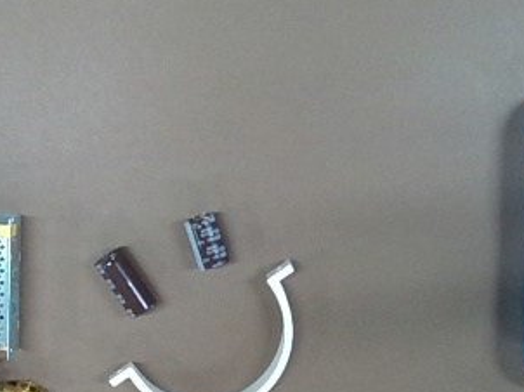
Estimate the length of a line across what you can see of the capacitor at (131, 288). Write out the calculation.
Real size: about 6.5 cm
Edges: (107, 251), (146, 311)
Size in pixels = sqrt((146 - 107)^2 + (311 - 251)^2) = 72 px
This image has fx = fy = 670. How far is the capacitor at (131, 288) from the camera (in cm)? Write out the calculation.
Distance = focal length * real size / size in pixels = 670 * 6.5 / 72 = 60.5 cm
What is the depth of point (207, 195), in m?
0.616
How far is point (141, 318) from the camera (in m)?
0.636
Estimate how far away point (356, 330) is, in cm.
62.5
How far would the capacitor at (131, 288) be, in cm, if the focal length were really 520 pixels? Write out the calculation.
Distance = focal length * real size / size in pixels = 520 * 6.5 / 72 = 46.9 cm
